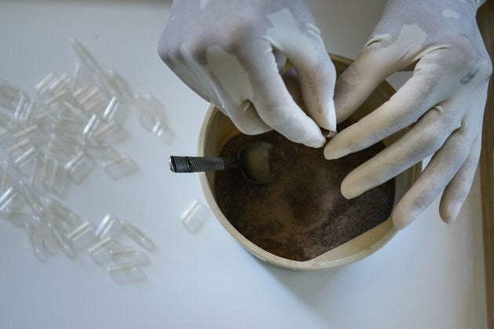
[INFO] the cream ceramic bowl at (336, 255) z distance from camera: 12.7 in.
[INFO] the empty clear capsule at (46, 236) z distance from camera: 14.0 in.
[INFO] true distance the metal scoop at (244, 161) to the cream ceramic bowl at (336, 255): 2.9 in.
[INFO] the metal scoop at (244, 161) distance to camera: 13.9 in.
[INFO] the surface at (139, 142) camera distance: 14.4 in.
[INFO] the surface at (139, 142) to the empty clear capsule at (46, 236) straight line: 2.8 in.
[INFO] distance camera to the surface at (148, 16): 14.9 in.
